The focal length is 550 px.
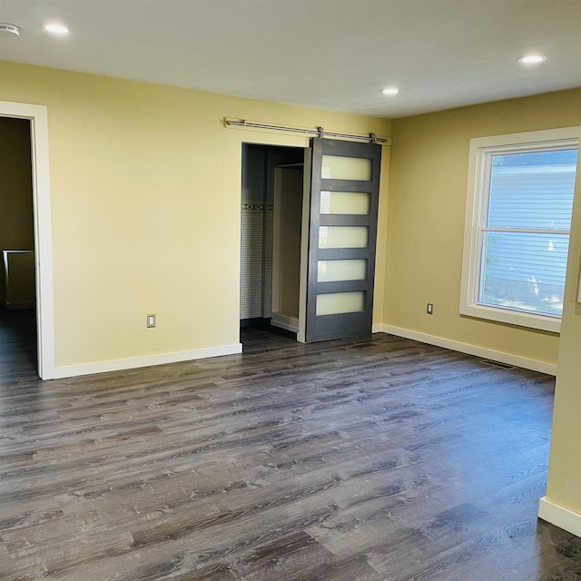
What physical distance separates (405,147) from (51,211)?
368cm

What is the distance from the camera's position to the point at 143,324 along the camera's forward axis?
187 inches

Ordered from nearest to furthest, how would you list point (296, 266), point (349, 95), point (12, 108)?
point (12, 108), point (349, 95), point (296, 266)

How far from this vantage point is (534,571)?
2129mm

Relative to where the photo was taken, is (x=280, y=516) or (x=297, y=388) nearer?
(x=280, y=516)

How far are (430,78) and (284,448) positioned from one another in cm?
290

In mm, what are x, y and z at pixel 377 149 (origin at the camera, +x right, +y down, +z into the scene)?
(942, -1534, 5984)

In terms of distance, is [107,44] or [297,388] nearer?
[107,44]

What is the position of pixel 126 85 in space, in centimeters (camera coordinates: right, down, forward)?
(-132, -165, 443)

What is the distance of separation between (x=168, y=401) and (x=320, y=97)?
294 cm

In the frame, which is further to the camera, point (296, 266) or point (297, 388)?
point (296, 266)

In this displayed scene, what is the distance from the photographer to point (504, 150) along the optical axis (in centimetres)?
505

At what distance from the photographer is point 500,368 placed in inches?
195

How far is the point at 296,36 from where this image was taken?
3199 mm

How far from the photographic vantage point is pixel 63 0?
273cm

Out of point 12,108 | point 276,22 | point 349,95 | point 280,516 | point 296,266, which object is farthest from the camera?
point 296,266

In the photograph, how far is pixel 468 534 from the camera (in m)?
2.38

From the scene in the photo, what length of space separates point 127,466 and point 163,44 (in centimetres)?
251

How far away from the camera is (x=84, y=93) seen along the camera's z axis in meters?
4.27

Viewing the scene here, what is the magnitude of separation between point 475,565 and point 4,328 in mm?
5660

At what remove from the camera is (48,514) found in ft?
8.04

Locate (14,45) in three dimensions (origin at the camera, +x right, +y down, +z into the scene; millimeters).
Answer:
(-1764, -1562, 3516)

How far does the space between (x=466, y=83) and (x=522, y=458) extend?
9.30ft
